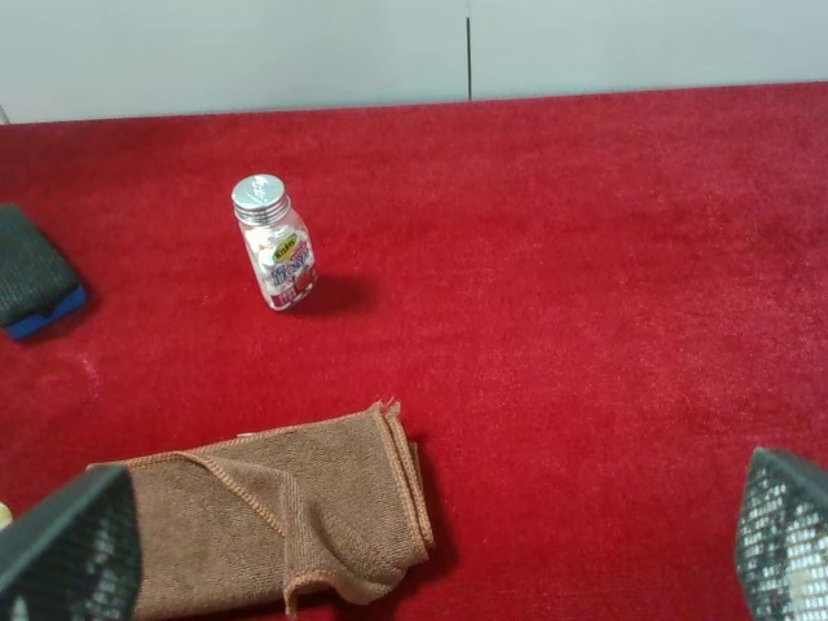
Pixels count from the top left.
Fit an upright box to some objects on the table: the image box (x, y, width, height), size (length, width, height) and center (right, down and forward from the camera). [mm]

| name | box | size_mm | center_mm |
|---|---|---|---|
| small bottle | [232, 175, 85, 135] | [37, 32, 86] | [-85, -39, 494] |

